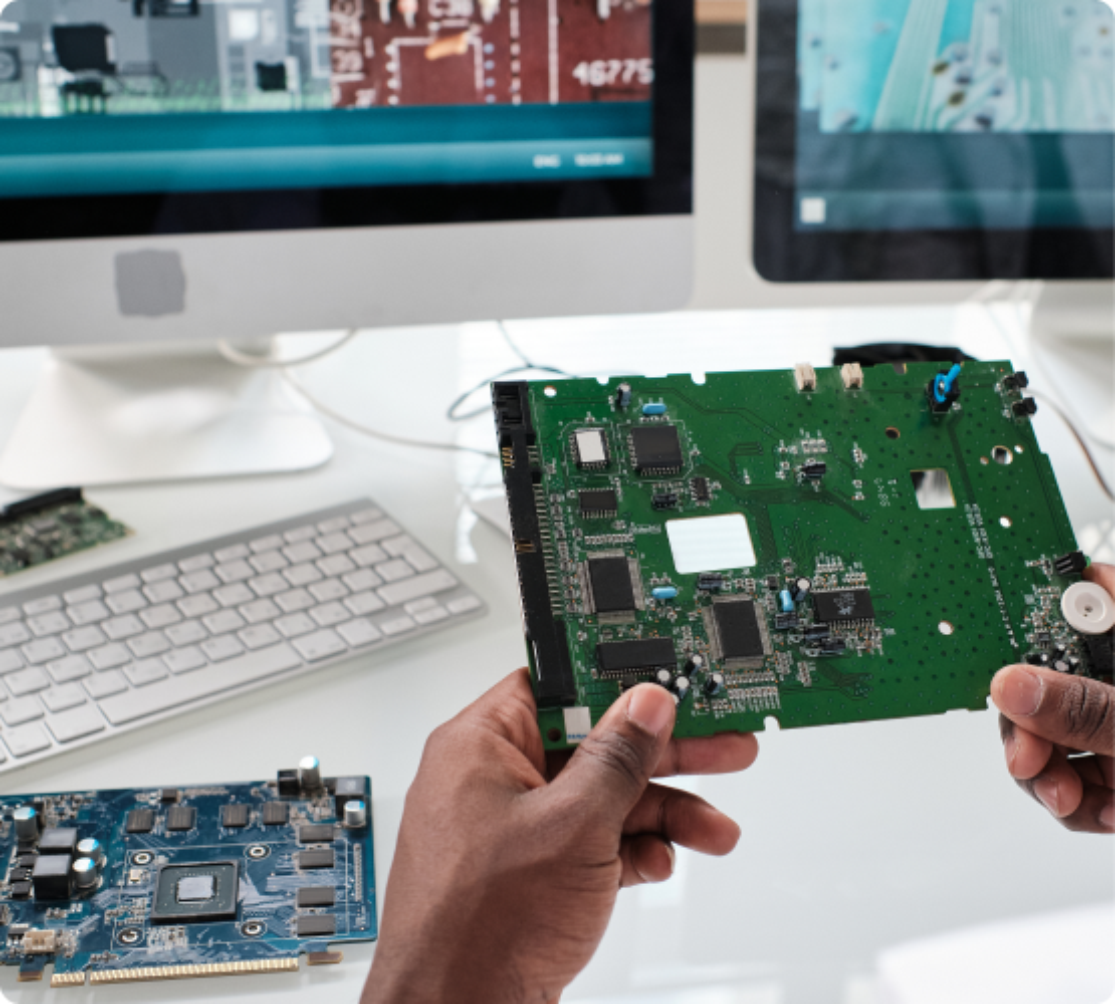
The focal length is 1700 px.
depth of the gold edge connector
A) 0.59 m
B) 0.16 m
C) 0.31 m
A) 0.59 m

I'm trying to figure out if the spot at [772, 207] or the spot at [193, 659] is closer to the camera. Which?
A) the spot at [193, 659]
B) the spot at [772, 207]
A) the spot at [193, 659]

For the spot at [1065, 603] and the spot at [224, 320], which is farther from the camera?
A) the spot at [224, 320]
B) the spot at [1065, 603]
A) the spot at [224, 320]

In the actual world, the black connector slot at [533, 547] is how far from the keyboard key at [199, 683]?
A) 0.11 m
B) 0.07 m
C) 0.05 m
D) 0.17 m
D) 0.17 m

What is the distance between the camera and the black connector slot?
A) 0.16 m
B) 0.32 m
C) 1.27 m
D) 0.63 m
D) 0.63 m

